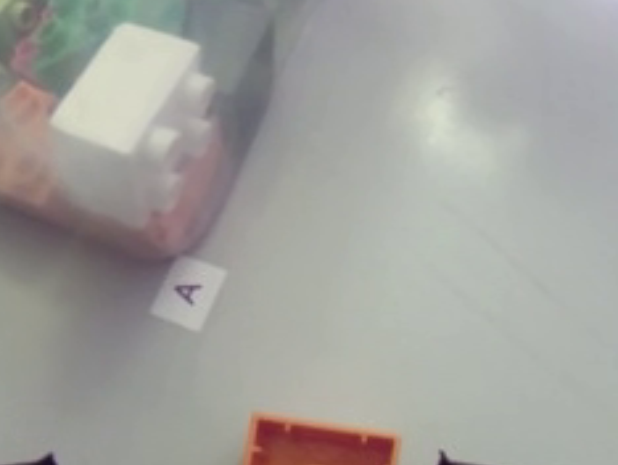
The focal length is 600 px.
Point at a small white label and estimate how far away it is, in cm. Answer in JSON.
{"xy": [191, 289], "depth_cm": 16.0}
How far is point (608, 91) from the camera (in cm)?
16.2
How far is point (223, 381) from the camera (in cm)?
15.1
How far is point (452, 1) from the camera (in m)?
0.179
